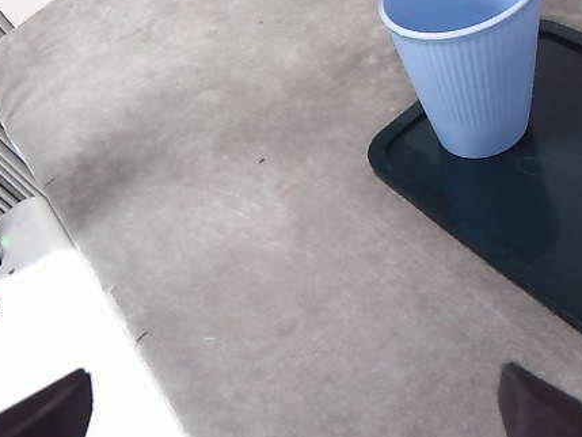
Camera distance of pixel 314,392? Its depth is about 0.338 m.
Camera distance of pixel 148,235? Its depth is about 0.469 m.
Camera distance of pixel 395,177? Its depth is about 0.401 m.
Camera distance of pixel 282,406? Its depth is about 0.340 m.
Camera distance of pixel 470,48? Its depth is about 0.307 m.
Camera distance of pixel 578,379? Its depth is about 0.290 m.
